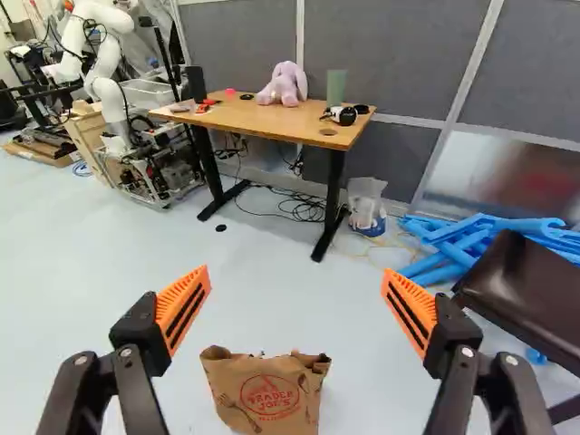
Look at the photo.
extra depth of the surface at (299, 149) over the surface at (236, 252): 25 cm.
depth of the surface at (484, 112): 106 cm.
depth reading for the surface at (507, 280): 66 cm.
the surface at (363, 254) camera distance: 133 cm.
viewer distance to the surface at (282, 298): 110 cm.
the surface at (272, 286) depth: 115 cm.
